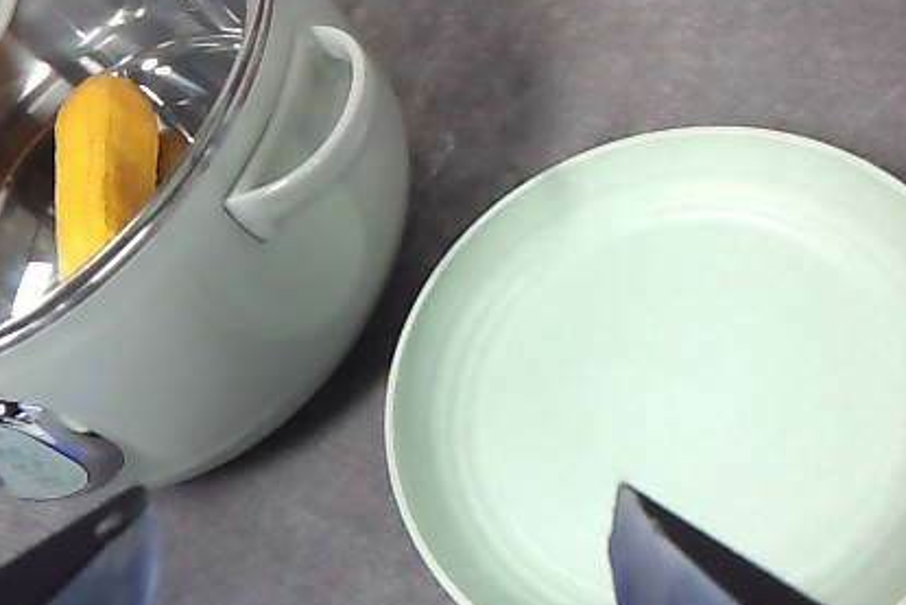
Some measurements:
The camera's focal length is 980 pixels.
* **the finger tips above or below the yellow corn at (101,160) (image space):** below
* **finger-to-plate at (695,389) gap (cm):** 23.4
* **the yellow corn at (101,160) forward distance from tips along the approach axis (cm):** 29.0
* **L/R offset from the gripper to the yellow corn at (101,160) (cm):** left 11.7
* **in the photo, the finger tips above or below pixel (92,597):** above
